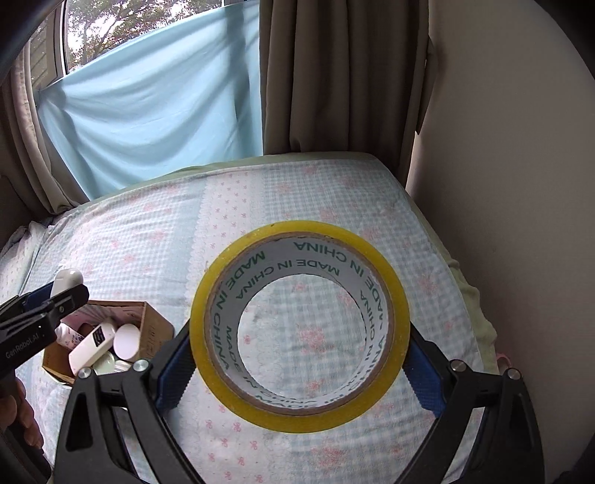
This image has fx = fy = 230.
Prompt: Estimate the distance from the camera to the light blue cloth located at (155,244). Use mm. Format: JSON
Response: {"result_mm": 501}

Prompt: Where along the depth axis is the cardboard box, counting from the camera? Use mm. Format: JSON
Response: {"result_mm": 304}

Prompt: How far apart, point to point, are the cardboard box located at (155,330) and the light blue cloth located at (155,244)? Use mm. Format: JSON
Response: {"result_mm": 280}

